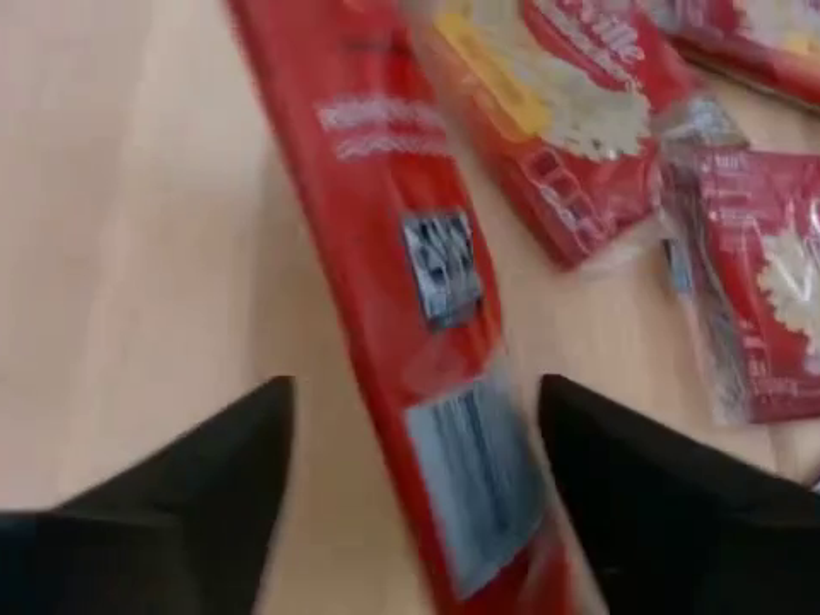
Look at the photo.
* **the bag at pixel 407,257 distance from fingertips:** 3.8 centimeters
